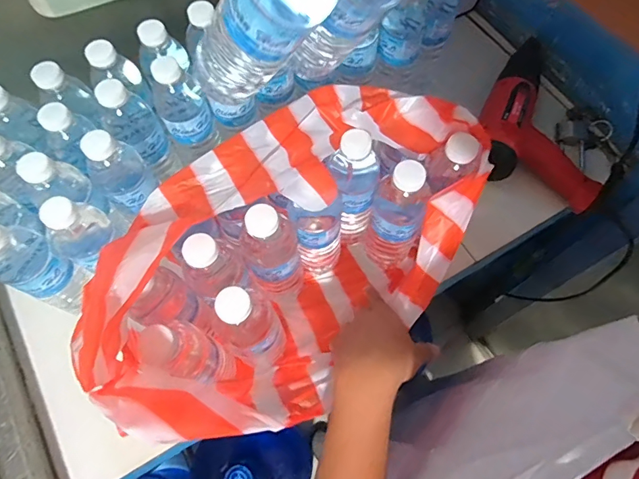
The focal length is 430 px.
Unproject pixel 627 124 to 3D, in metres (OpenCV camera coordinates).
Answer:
(0.461, -0.172, 0.652)

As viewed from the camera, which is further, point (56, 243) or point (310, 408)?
point (56, 243)

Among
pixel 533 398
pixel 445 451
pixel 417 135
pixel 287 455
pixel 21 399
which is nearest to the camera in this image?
pixel 533 398

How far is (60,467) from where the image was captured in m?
0.508

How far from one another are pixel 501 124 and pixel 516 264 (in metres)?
0.471

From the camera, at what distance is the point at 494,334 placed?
1.368m

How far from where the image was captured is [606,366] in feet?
0.898

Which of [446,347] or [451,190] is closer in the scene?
[451,190]

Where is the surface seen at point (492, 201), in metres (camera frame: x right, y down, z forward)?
(0.260, -0.058, 0.654)

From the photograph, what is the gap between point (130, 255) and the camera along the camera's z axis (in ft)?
1.110

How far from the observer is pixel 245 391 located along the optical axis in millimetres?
421

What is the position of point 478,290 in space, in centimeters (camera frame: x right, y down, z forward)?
(40.7, 13.1, 111.7)

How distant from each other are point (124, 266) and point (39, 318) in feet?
1.233

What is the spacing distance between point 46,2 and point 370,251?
1.560 ft

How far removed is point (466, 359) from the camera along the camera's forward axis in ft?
4.581

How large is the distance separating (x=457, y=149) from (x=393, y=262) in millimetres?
205

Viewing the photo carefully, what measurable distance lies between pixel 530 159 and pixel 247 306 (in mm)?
475

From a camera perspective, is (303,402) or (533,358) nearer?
(533,358)

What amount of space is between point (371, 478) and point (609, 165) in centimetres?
59.6

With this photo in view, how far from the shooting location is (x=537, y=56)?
709 mm

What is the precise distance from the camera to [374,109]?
0.435 meters

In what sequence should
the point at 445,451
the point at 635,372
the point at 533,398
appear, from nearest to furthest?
the point at 635,372 < the point at 533,398 < the point at 445,451

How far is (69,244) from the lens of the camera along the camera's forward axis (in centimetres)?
47.8
